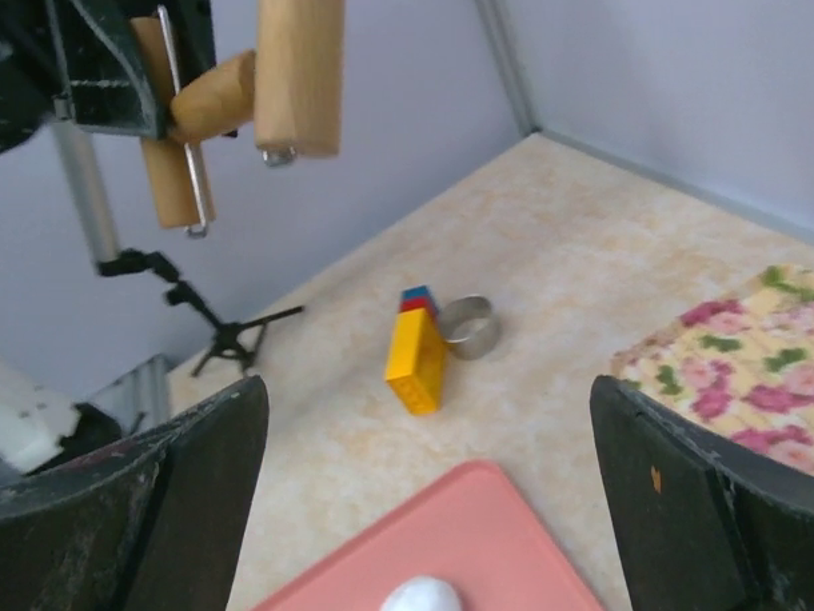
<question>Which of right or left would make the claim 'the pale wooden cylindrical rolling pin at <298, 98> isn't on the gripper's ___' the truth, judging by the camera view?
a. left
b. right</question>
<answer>b.</answer>
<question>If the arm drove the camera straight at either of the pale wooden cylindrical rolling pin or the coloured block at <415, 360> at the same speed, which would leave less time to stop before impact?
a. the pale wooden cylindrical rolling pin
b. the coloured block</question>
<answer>a.</answer>
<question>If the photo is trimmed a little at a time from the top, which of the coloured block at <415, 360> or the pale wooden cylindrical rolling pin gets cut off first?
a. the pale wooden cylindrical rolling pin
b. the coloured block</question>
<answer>a.</answer>
